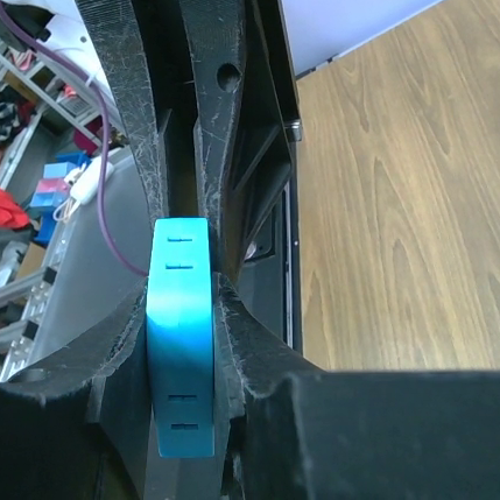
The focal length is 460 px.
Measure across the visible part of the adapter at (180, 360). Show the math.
Actual span ≈ 6.7 cm
Edges: (180, 218), (180, 457)
Apparent span = 457 − 218 = 239 px
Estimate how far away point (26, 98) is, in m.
2.534
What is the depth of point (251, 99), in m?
0.186
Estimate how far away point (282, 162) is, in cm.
20.8
